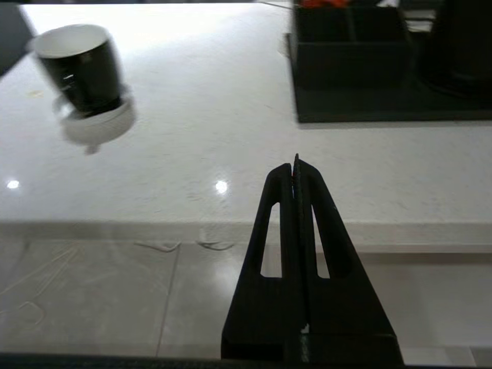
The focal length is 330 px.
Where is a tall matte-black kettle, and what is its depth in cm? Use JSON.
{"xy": [477, 52], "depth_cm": 42.5}
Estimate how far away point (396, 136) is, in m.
0.414
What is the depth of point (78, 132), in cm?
41.4
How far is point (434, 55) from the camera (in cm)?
46.8
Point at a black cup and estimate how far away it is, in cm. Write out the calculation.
Position in the image: (72, 47)
Edges: (67, 25), (90, 115)
Apparent size = sqrt((90 - 67)^2 + (115 - 25)^2) = 93 px
Physical size ≈ 11.4 cm
Depth = focal length * physical size / apparent size = 330 * 11.4 / 93 = 40.5 cm
